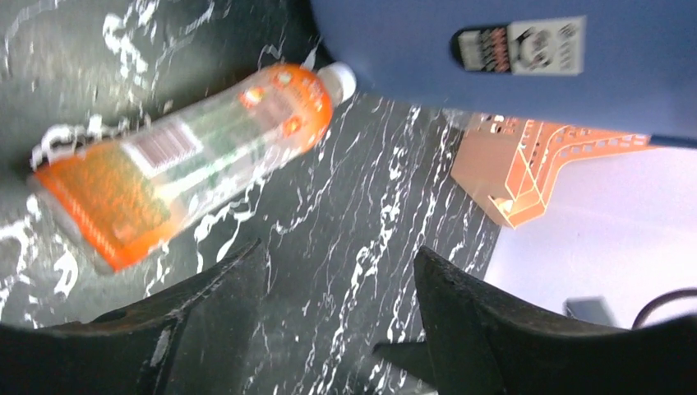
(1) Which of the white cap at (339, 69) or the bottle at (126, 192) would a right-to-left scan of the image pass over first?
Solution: the white cap
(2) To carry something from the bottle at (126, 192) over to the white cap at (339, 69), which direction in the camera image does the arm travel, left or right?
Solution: right
